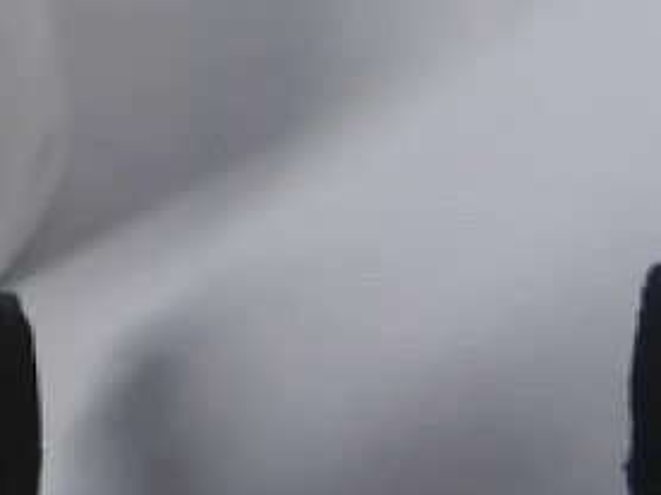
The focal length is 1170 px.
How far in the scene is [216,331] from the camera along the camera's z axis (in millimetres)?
166

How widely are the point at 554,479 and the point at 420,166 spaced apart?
0.05 m

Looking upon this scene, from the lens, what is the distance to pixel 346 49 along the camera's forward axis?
180mm

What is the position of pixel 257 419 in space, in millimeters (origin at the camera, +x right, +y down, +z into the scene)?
(-10, 23, 161)

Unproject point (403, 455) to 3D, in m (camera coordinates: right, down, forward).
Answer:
(0.010, 0.027, 0.159)

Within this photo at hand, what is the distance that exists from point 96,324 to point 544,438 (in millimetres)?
63

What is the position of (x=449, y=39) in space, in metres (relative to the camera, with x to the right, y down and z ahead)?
(0.018, -0.032, 0.180)

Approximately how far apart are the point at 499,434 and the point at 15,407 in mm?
70

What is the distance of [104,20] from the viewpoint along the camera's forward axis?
18.3 cm

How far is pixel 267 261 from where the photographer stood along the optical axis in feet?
0.56

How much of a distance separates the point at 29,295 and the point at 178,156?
2.9cm

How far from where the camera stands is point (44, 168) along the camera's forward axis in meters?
0.17

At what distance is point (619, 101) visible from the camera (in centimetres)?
17.4

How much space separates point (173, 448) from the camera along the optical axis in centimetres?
16.0

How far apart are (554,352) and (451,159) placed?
32 millimetres

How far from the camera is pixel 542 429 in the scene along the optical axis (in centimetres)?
15.9

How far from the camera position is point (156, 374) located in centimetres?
16.4
